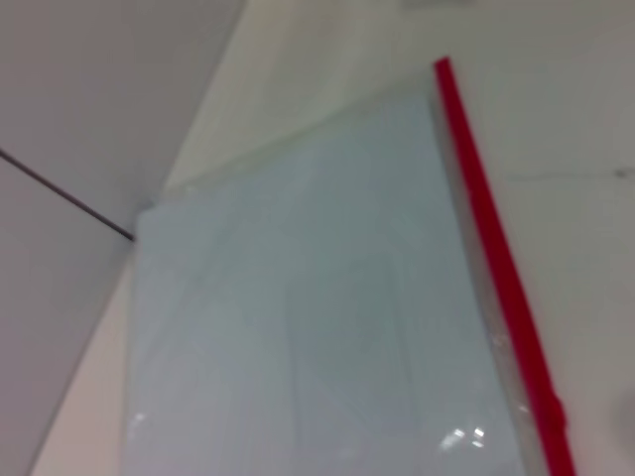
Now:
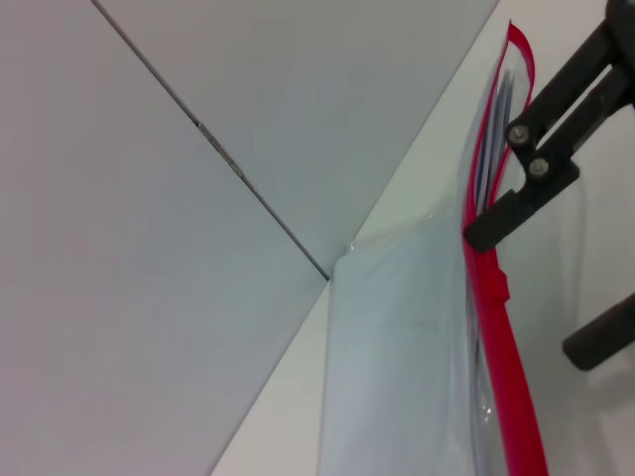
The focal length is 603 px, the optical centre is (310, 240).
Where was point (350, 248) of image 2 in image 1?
[157, 200]
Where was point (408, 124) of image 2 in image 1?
[201, 50]
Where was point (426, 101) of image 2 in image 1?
[219, 21]
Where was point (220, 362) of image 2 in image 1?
[13, 358]
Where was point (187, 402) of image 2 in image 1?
out of view
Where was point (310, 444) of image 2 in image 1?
[127, 426]
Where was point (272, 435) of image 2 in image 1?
[89, 423]
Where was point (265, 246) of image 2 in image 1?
[42, 219]
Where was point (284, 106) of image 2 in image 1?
[27, 52]
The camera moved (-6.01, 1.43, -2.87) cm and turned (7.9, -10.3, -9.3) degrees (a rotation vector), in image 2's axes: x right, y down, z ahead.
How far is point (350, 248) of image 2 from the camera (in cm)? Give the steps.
Match in image 1: (157, 200)
Lens distortion: small
Without the rotation = (157, 200) rotated by (-7.9, 10.3, 9.3) degrees = (270, 268)
Shift in x = 270 - 350 = -80 px
Pixels from centre = 270 - 310 = -40 px
Depth = (focal length × move right - pixels from centre × move ahead) / shift = (603 × (-6.01) - (-40) × (-2.87)) / (-80) = (-3624.03 - 114.8) / (-80) = -3738.83 / (-80) = 46.7 cm
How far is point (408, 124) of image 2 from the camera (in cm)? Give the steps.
Match in image 1: (201, 50)
Lens distortion: small
Without the rotation = (201, 50) rotated by (-7.9, 10.3, 9.3) degrees = (336, 134)
Shift in x = 336 - 408 = -72 px
Pixels from centre = 336 - 310 = 26 px
Depth = (focal length × move right - pixels from centre × move ahead) / shift = (603 × (-6.01) - 26 × (-2.87)) / (-72) = (-3624.03 - (-74.62)) / (-72) = -3549.41 / (-72) = 49.3 cm
